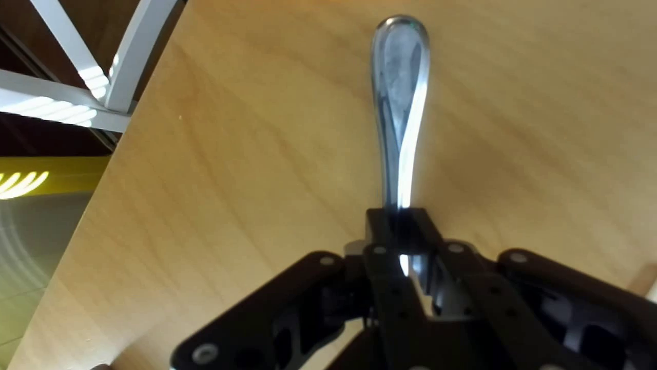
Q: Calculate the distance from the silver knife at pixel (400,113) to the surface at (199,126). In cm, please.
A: 12.2 centimetres.
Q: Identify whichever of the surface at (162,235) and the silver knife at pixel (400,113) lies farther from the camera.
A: The surface at (162,235).
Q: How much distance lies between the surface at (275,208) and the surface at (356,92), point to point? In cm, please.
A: 7.4 centimetres.
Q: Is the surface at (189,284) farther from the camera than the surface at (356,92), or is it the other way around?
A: The surface at (189,284).
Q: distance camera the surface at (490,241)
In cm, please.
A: 16.3 centimetres.
